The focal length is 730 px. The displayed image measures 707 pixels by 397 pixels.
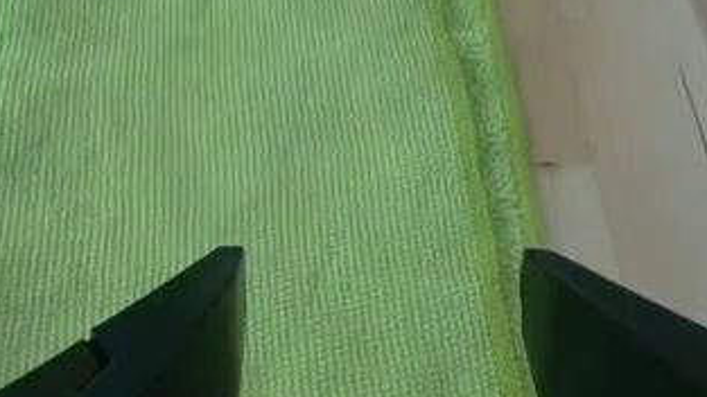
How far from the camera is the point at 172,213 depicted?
0.19 metres

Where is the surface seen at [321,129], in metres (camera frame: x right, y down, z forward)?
(-0.009, -0.020, 0.209)

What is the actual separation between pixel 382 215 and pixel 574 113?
6.7 cm

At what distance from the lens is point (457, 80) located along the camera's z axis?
0.22 metres

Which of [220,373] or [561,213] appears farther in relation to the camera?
[561,213]

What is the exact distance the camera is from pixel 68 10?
0.721 ft

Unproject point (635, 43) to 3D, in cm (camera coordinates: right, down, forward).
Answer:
(8.9, -4.9, 23.2)

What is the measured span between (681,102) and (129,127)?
0.16m

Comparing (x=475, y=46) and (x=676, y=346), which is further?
(x=475, y=46)

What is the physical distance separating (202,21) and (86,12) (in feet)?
0.12

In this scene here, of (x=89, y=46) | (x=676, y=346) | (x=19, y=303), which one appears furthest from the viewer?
(x=89, y=46)

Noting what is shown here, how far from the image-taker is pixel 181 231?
0.19 meters

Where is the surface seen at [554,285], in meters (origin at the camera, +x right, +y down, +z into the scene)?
(0.025, 0.011, 0.094)

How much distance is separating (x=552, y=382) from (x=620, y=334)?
2.0 cm

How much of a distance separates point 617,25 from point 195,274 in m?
0.19

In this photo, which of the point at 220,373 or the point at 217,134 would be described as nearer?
the point at 220,373

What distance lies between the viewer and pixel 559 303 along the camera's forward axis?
0.09m

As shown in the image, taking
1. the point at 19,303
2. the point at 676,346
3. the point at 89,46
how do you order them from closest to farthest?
the point at 676,346, the point at 19,303, the point at 89,46

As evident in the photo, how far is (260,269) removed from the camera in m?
0.19

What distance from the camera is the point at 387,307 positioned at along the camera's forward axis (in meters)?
0.19

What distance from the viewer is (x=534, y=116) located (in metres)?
0.22

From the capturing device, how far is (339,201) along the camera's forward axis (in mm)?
199

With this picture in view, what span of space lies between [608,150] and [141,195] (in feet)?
0.43
